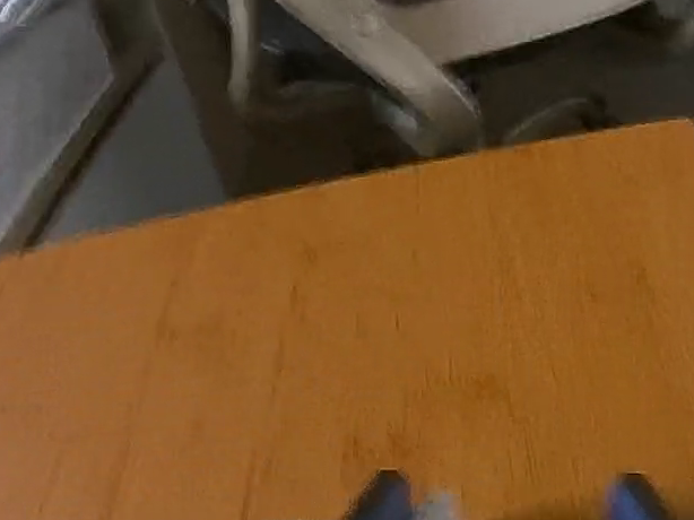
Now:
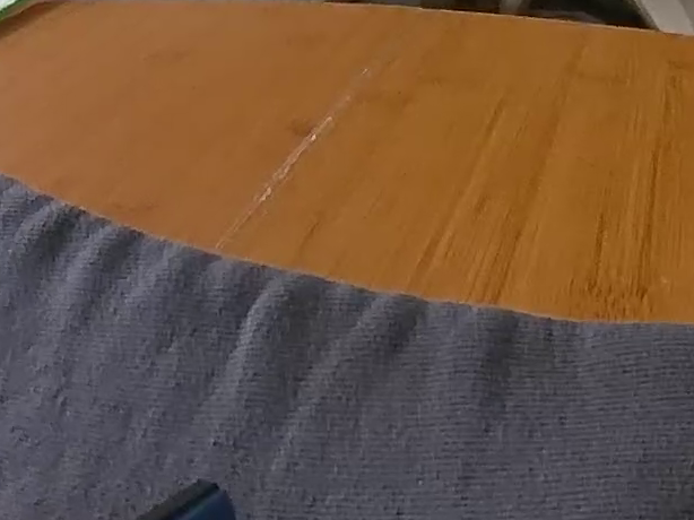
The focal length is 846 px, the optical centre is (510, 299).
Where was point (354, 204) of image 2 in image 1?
out of view
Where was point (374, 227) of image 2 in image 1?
out of view
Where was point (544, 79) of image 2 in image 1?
[121, 375]
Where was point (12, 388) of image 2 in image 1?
out of view
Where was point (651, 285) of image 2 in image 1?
out of view
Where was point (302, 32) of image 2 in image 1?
out of view
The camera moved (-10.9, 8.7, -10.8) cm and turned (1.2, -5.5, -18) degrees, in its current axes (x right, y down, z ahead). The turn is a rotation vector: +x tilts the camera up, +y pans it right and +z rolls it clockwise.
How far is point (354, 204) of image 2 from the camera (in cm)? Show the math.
Same point in image 1: out of view, so can't triangulate
Estimated depth ≈ 26.4 cm
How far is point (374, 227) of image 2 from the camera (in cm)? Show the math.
Same point in image 1: out of view, so can't triangulate
Estimated depth ≈ 25.5 cm
